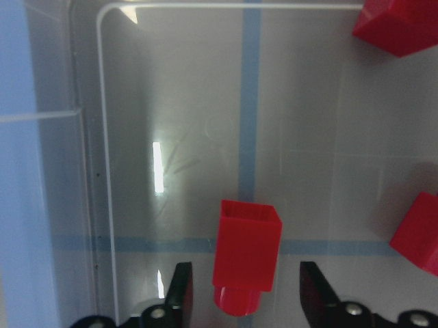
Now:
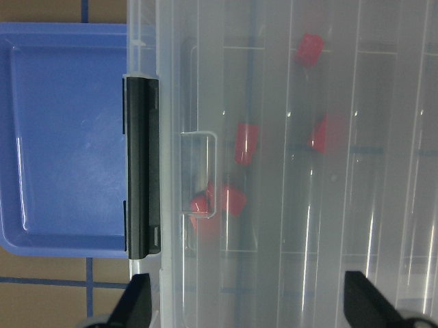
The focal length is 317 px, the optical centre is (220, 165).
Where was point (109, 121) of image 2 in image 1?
out of view
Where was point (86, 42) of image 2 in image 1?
out of view
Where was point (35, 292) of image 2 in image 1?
out of view
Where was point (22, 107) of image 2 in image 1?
out of view
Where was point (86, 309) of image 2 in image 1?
out of view
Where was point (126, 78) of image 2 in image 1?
out of view
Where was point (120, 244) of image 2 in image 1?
out of view
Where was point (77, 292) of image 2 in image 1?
out of view
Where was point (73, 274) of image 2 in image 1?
out of view
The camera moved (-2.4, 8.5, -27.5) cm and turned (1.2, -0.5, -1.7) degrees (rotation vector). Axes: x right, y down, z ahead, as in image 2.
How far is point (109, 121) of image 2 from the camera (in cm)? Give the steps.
Match in image 1: out of view, so can't triangulate
Depth by eye ≈ 46.9 cm
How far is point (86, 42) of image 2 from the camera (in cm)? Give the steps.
Match in image 1: out of view, so can't triangulate
Depth by eye ≈ 44.0 cm
